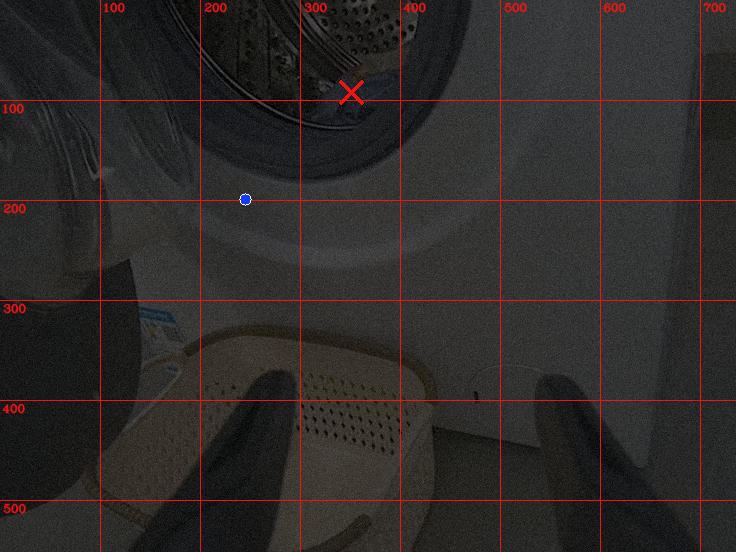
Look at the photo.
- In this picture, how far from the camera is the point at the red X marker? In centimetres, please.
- 54.4 cm.
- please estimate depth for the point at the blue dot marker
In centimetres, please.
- 54.6 cm.
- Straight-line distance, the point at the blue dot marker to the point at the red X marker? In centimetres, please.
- 13.4 cm.
